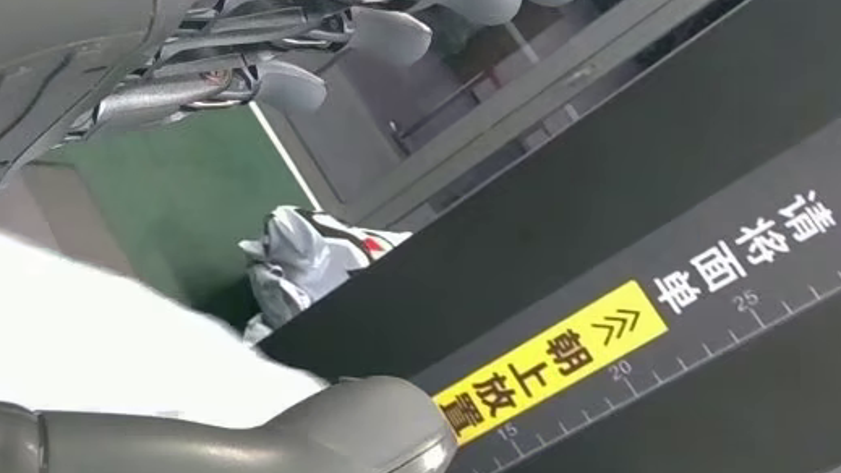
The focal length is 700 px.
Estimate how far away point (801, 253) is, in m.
0.24
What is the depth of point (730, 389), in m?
0.25
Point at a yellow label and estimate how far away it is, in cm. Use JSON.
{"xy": [613, 326], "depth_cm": 26.5}
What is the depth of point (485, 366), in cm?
28.3
